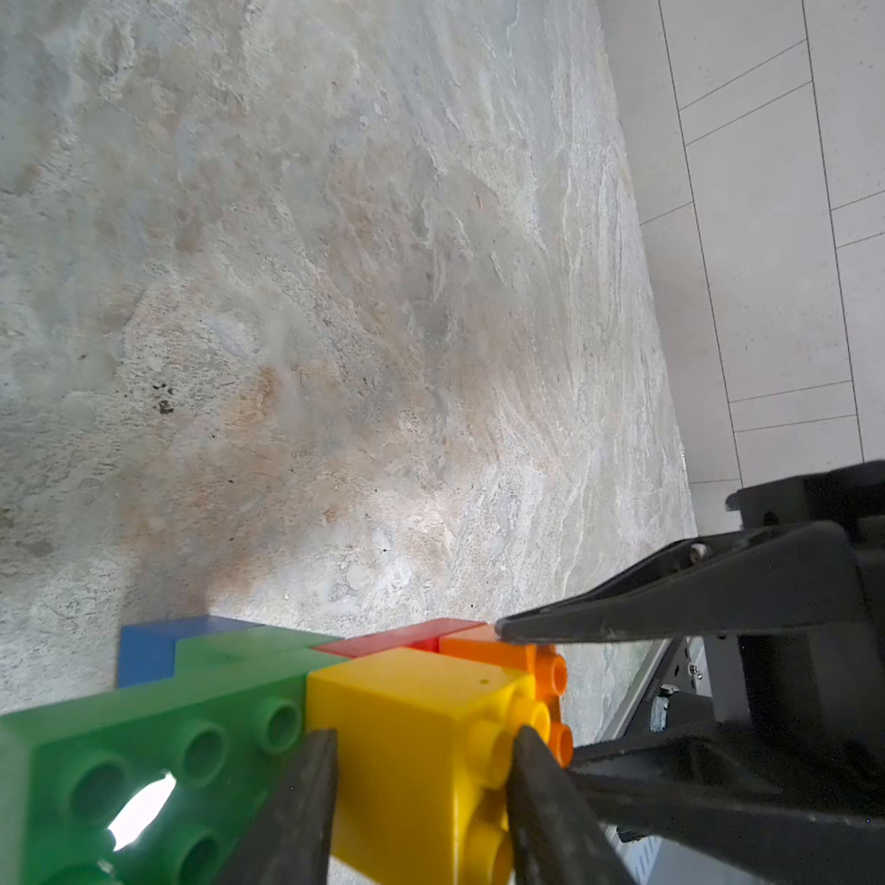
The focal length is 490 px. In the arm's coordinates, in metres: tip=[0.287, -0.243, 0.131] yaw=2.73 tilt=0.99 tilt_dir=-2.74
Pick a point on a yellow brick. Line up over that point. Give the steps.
Yellow brick: pixel (408, 713)
Spot straight below the gripper: (422, 745)
Gap right in the picture ≈ -0.014 m
Gap up in the picture ≈ 0.010 m
Picture right, in the arm's axes = (cos(yaw), sin(yaw)) = (cos(2.73), sin(2.73)) = (-0.916, 0.400)
Picture up, in the arm's axes = (-sin(yaw), cos(yaw)) = (-0.400, -0.916)
Move = gap right × picture right + gap up × picture up = -0.014 × (-0.916, 0.400) + 0.010 × (-0.400, -0.916) = (0.009, -0.015) m
Goal = tip + move = (0.287, -0.243) + (0.009, -0.015) = (0.296, -0.258) m
Distance to move = √(0.009² + (-0.015)²) = 0.017 m
Already lined up (within 0.02 m)? 0.017 < 0.02, so yes
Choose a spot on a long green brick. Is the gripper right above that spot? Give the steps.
Long green brick: pixel (142, 759)
Spot straight below the gripper: (422, 745)
Gap right in the picture ≈ -0.045 m
Gap up in the picture ≈ 0.005 m (as if seen from straight overhead; perspective puts the point's pixel below the landing spot)
Picture right, in the arm's axes = (cos(yaw), sin(yaw)) = (cos(2.73), sin(2.73)) = (-0.916, 0.400)
Picture up, in the arm's axes = (-sin(yaw), cos(yaw)) = (-0.400, -0.916)
Move = gap right × picture right + gap up × picture up = -0.045 × (-0.916, 0.400) + 0.005 × (-0.400, -0.916) = (0.039, -0.023) m
Goal = tip + move = (0.287, -0.243) + (0.039, -0.023) = (0.326, -0.266) m
Distance to move = √(0.039² + (-0.023)²) = 0.045 m
Lined up (within 0.02 m)? 0.045 ≥ 0.02, so no
